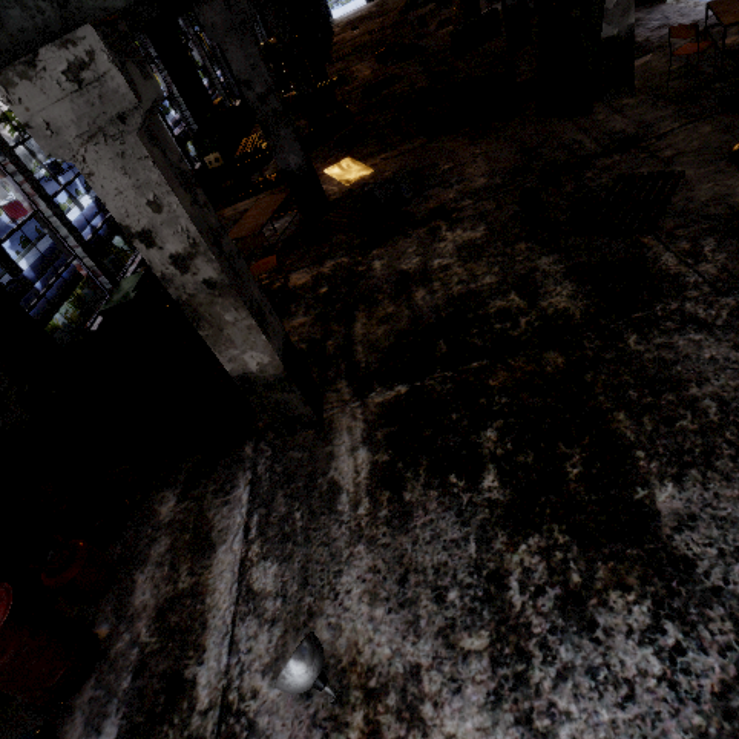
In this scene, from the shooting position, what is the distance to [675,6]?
37.7 ft

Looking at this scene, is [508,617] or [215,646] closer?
[508,617]

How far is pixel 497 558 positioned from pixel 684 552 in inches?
48.9

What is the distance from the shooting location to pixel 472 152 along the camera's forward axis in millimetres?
9569

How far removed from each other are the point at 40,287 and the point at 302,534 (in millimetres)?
8043

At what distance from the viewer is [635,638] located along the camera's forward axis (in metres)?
3.13

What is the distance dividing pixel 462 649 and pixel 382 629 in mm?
611

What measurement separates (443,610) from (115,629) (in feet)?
10.2

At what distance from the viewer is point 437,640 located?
351 centimetres

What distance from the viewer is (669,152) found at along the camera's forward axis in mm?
7081

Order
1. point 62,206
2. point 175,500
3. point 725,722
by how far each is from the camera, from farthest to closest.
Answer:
point 62,206 → point 175,500 → point 725,722

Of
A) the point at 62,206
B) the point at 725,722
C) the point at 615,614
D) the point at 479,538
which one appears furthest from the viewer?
the point at 62,206

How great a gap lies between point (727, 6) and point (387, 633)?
1067 cm

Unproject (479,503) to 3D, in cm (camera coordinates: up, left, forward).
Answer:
(-113, -92, 416)

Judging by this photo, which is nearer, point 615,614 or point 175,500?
point 615,614

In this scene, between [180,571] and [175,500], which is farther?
[175,500]

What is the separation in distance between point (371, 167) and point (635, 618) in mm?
10022

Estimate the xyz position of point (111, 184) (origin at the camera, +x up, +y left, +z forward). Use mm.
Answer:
(1390, 1951, 3650)

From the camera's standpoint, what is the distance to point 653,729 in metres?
2.80

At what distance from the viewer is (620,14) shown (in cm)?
818

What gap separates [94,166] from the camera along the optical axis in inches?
140

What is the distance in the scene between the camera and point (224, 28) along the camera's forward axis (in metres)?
7.95

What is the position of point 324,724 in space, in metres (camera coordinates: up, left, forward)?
(-2.44, 0.31, 3.37)
